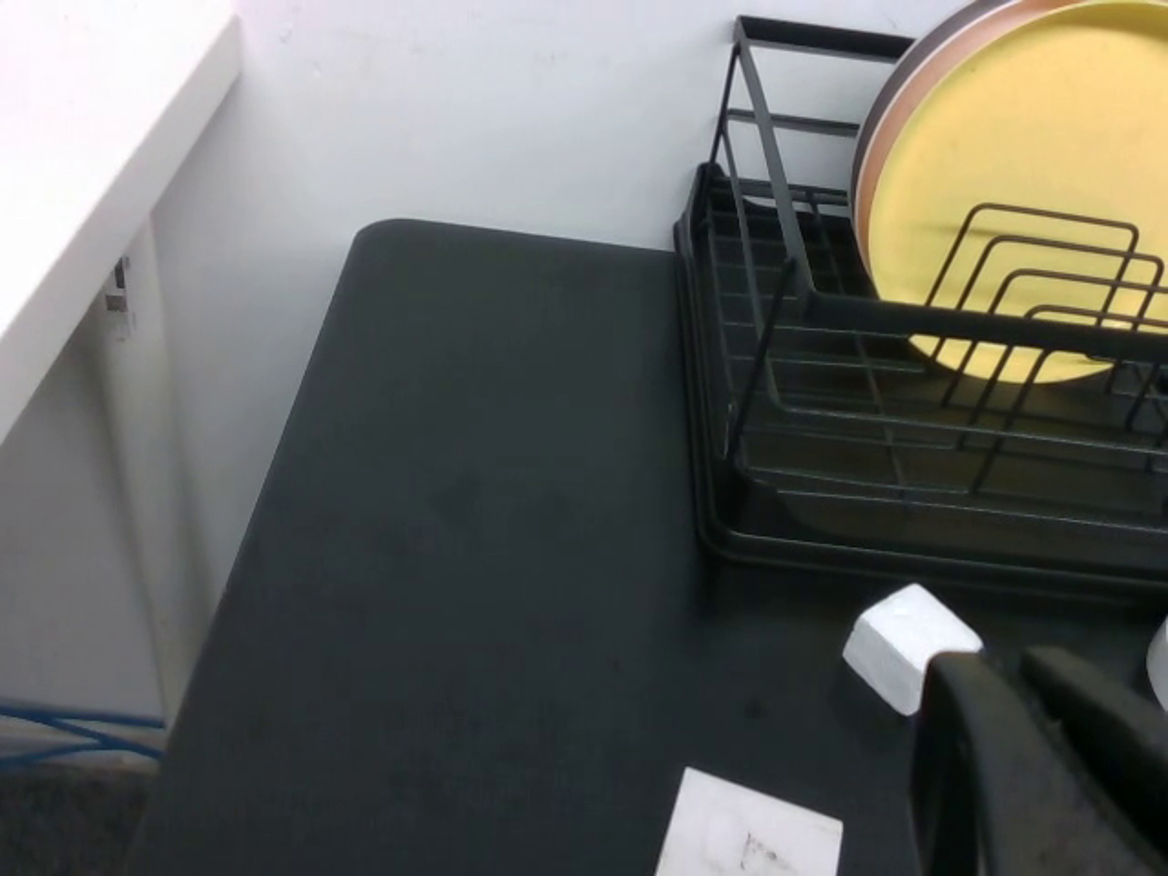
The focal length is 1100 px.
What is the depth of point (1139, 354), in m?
0.40
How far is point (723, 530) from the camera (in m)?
0.48
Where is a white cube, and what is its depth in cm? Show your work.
Position in the image: (895, 639)
Edge pixels: (868, 684), (944, 608)
Span in the image = sqrt((944 - 868)^2 + (684 - 608)^2) = 107 px
Real span: about 4.2 cm
Distance from the camera = focal length * real span / span in the image = 1100 * 4.2 / 107 = 43.2 cm
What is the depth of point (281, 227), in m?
0.73
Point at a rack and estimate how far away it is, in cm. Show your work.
Position in the image: (849, 455)
Edge pixels: (679, 292), (1156, 320)
Span in the image = sqrt((1156 - 679)^2 + (320 - 292)^2) = 478 px
Real span: about 25.0 cm
Distance from the camera = focal length * real span / span in the image = 1100 * 25.0 / 478 = 57.5 cm
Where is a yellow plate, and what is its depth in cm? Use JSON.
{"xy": [1052, 119], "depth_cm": 54.9}
